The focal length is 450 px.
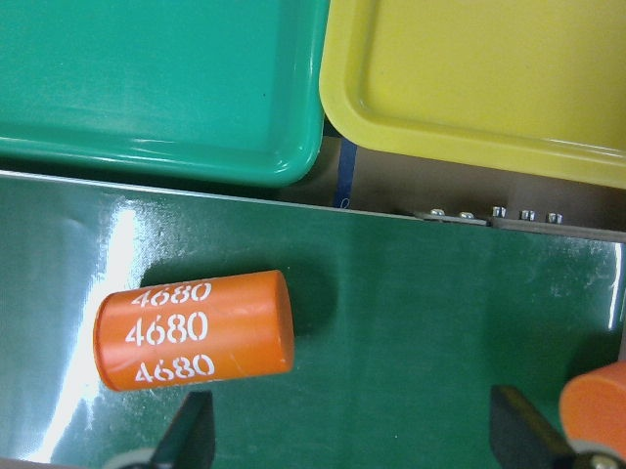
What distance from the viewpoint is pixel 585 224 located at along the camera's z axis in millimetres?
290

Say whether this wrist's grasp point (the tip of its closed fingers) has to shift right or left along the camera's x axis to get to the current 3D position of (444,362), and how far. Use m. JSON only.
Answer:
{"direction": "right", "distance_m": 0.053}

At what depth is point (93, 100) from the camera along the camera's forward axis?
28.3cm

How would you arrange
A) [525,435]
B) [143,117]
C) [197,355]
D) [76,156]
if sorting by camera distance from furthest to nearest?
[143,117]
[76,156]
[197,355]
[525,435]

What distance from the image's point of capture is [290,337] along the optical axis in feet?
0.680

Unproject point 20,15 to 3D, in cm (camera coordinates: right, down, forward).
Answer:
(-18.1, -13.5, 27.6)

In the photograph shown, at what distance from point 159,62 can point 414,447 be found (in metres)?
0.264

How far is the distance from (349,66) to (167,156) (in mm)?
116

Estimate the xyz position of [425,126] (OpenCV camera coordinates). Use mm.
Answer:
(66, -64, 270)

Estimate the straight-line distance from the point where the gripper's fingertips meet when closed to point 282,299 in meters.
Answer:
0.056

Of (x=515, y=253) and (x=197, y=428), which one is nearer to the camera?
(x=197, y=428)

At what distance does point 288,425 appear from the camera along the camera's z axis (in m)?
0.233

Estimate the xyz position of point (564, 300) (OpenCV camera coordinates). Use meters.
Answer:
(0.123, 0.033, 0.224)

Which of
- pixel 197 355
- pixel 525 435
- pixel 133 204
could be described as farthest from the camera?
pixel 133 204

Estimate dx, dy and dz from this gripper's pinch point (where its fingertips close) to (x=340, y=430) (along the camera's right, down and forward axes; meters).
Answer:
(0.001, 0.043, 0.073)

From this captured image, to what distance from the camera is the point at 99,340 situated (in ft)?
0.652

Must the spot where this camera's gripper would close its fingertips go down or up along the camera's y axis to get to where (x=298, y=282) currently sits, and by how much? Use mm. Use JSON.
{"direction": "up", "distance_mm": 34}

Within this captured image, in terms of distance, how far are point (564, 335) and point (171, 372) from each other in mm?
189

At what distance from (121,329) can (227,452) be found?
8.9cm

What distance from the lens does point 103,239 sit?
0.223 meters

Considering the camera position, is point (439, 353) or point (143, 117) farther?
point (143, 117)

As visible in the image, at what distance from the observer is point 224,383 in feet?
0.758

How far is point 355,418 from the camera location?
0.762 ft

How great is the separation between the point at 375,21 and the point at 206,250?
0.171 metres

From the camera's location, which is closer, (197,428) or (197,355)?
(197,428)

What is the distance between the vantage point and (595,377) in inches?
8.28

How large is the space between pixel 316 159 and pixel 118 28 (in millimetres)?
144
